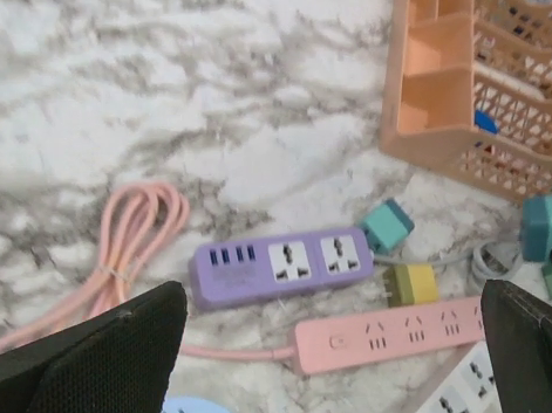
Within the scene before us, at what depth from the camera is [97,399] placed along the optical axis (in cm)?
10.2

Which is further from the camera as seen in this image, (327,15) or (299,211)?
(327,15)

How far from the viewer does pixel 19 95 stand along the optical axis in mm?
461

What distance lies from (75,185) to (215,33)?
22.0 cm

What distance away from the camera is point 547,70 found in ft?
2.024

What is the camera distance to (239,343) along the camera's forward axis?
43.0cm

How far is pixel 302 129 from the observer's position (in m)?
0.539

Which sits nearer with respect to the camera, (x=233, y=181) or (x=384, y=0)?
(x=233, y=181)

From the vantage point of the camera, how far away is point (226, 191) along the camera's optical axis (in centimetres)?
48.3

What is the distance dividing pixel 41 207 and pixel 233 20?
0.280m

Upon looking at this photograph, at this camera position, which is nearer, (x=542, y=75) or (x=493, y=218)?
(x=493, y=218)

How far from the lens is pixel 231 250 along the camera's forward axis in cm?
42.8

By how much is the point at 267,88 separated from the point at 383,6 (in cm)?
23.2

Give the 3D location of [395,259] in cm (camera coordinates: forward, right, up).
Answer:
(50.1, 12.1, -5.3)

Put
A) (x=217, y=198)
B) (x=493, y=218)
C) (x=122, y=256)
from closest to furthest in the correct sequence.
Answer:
(x=122, y=256) < (x=217, y=198) < (x=493, y=218)

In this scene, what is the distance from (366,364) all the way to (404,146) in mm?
234

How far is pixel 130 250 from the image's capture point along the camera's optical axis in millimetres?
430

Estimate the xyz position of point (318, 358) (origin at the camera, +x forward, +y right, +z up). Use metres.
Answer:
(0.415, 0.036, -0.126)

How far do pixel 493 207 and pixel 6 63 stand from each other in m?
0.511

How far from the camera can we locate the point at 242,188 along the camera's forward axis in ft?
1.603

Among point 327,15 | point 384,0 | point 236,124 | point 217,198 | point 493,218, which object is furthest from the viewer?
point 384,0

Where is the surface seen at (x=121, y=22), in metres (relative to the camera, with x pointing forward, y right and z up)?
(0.520, -0.144, 0.175)

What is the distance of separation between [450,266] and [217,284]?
261 mm
